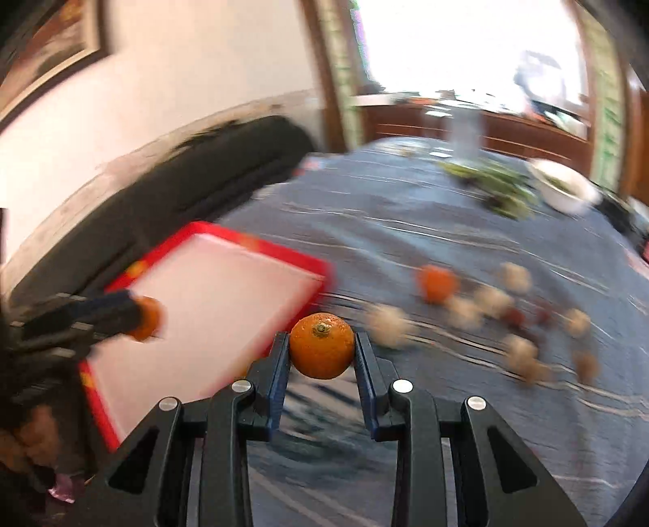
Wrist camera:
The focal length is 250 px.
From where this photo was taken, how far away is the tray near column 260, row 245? Roughly 29.5 centimetres from the viewpoint.
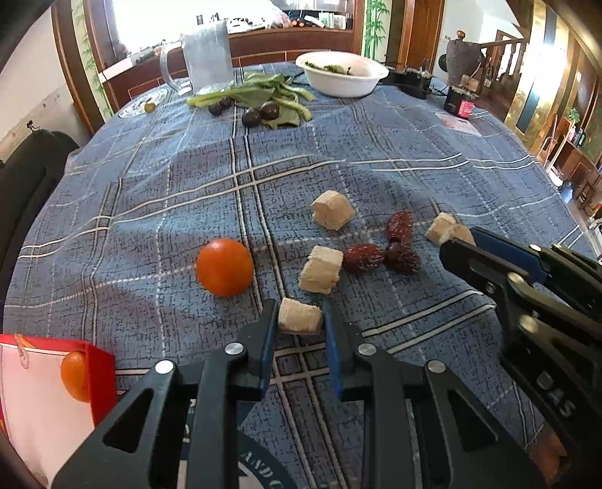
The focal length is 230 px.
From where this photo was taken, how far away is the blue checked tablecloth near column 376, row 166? Roughly 20.1 centimetres from the viewpoint.
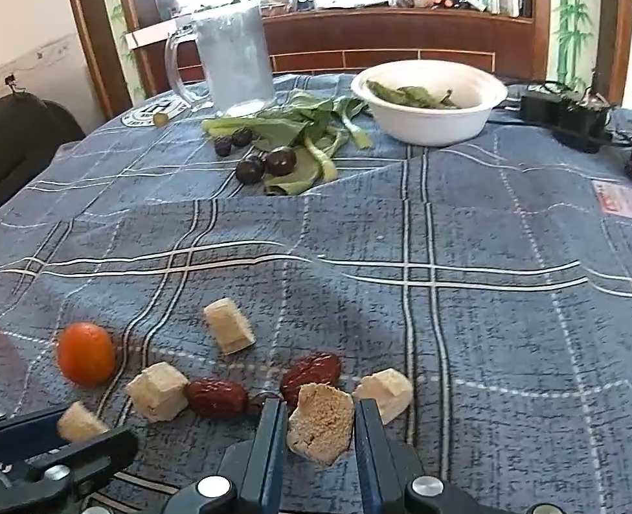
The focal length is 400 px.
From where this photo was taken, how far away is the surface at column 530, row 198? Roughly 27.2 centimetres from the viewpoint.
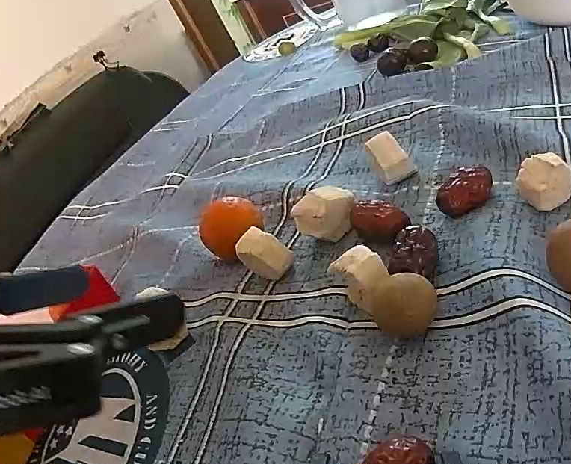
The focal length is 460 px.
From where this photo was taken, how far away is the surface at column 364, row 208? Roughly 19.9 centimetres from the viewpoint.
